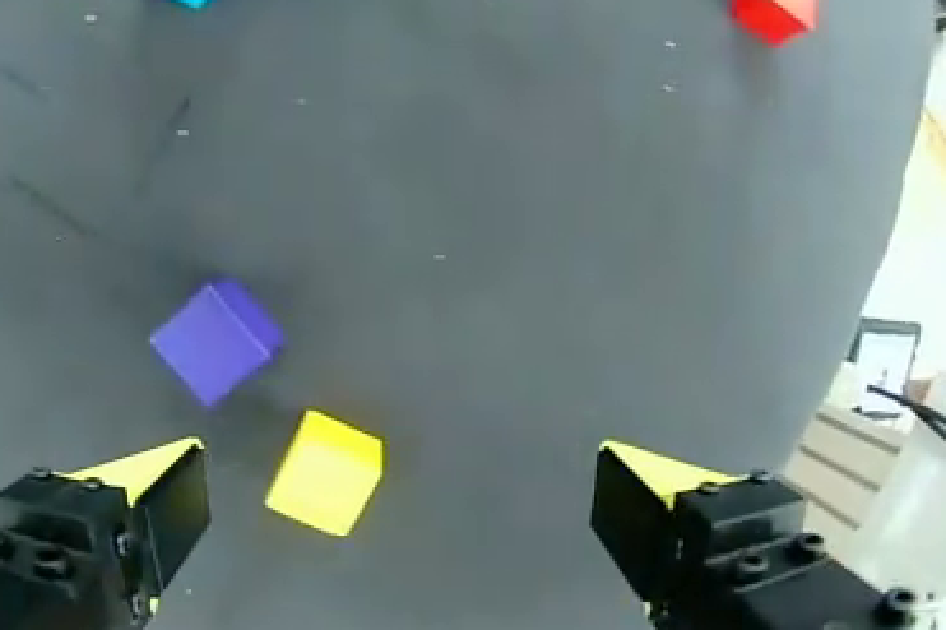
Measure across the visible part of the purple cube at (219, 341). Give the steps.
Real span ≈ 3.1 cm
Opposite edges: (186, 304), (250, 374)
Span in pixels = √((250 - 186)² + (374 - 304)²) = 95 px
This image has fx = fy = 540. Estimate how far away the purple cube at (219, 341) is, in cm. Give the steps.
Depth = focal length × real span / span in pixels = 540 × 3.1 / 95 = 17.6 cm
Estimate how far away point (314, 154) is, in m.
0.193
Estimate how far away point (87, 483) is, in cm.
7.2
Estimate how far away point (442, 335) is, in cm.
19.8
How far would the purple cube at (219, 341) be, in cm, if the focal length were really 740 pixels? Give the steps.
Depth = focal length × real span / span in pixels = 740 × 3.1 / 95 = 24.1 cm
